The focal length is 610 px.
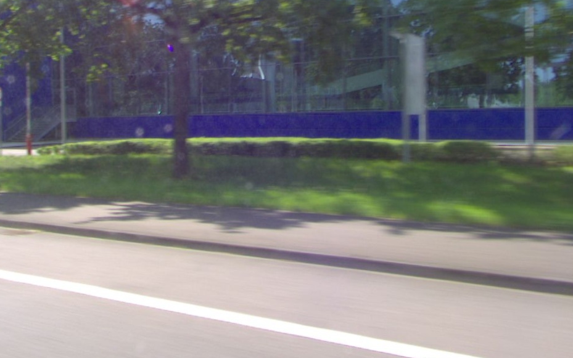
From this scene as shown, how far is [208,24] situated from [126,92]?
51762 millimetres

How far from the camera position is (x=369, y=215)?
31.4ft

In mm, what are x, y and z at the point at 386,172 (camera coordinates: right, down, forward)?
(2802, -208, 17610)

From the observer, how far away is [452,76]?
1855 inches

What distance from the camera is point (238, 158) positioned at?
828 inches

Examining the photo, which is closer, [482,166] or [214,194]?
[214,194]

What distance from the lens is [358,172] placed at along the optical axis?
59.2 ft

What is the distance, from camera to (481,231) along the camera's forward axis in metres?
8.37

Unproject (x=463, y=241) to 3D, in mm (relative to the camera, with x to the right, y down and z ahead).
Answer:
(2162, 724, 7805)

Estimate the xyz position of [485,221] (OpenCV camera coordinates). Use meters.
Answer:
(2.73, 0.55, 8.76)

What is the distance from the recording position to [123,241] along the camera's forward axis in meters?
8.49

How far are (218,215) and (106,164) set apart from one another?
515 inches

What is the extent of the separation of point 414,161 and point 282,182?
5.85 meters

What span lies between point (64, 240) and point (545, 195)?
8.78 metres

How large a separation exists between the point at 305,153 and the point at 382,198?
33.7ft

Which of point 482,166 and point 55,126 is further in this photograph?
point 55,126

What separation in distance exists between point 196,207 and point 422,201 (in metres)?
4.02

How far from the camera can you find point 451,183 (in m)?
15.6

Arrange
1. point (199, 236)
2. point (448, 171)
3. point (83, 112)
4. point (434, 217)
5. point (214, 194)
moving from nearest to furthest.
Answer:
point (199, 236), point (434, 217), point (214, 194), point (448, 171), point (83, 112)

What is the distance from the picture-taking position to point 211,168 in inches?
776

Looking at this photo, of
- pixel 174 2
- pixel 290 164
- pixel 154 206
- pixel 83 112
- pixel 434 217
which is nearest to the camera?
pixel 434 217

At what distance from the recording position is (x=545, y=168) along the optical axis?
18236 millimetres

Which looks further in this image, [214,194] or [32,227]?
[214,194]
